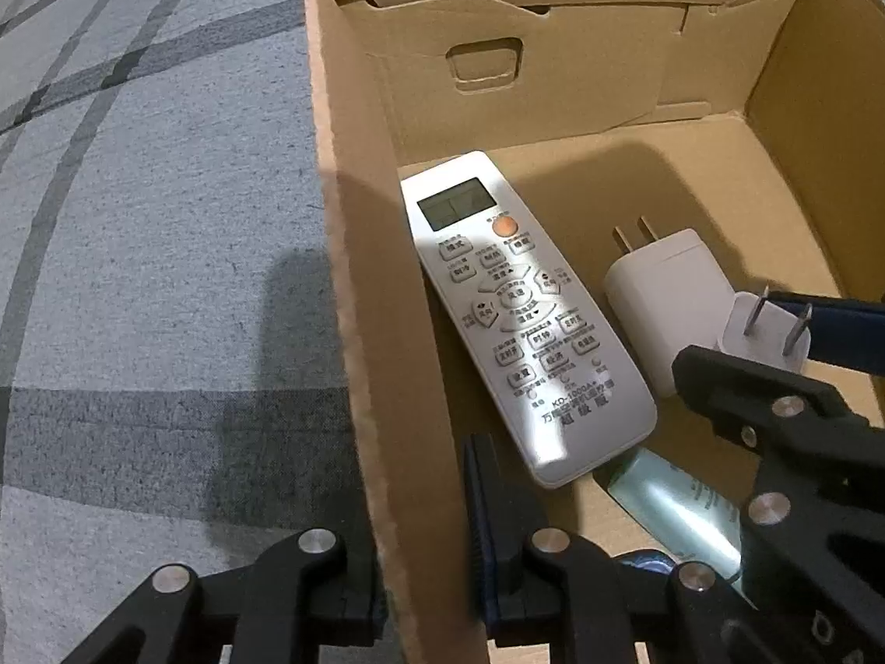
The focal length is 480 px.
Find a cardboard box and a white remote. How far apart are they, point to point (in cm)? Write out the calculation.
Cardboard box: pixel (706, 77), depth ≈ 18.3 cm
White remote: pixel (572, 397), depth ≈ 14.5 cm
Difference across the image ≈ 17.0 cm
Depth difference = 18.3 − 14.5 = 3.8 cm
Total distance = √(difference across the image² + depth difference²) = √(17.0² + 3.8²) = 17.4 cm
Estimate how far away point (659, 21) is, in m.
0.152
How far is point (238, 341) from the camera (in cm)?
18.9
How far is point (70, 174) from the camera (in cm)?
24.4
